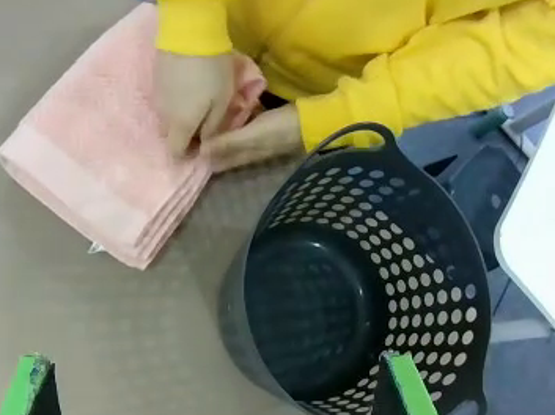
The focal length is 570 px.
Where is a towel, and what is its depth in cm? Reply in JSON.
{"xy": [102, 142], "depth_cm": 58.2}
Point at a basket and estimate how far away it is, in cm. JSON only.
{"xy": [359, 291], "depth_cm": 65.8}
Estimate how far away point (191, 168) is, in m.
0.598
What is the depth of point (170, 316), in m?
0.620
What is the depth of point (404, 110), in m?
0.547
